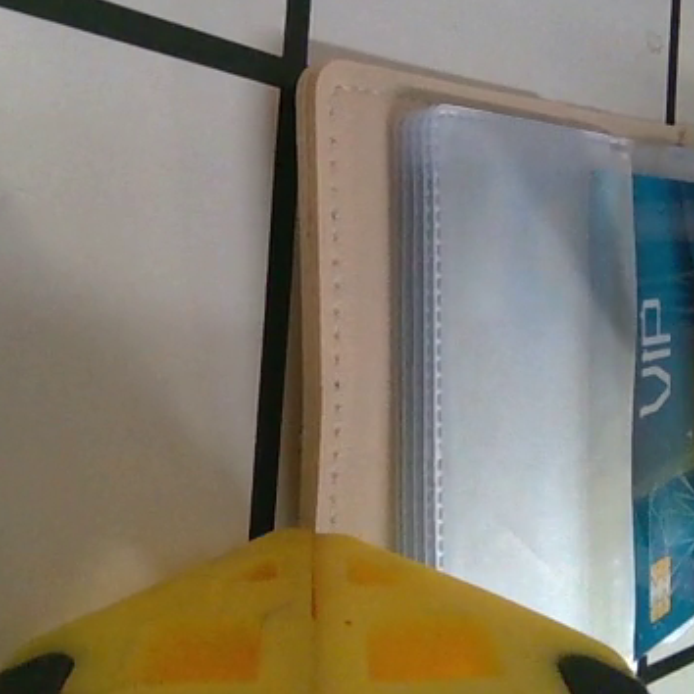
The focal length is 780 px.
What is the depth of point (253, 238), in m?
0.097
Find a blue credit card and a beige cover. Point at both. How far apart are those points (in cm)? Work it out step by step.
Blue credit card: at (677, 212), depth ≈ 14.2 cm
Beige cover: at (349, 100), depth ≈ 10.0 cm
Gap in the image plane ≈ 6.4 cm
Depth gap = 14.2 − 10.0 = 4.2 cm
Distance = √(gap in the image plane² + depth gap²) = √(6.4² + 4.2²) = 7.7 cm
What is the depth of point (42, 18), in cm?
8.0
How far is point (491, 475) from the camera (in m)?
0.108
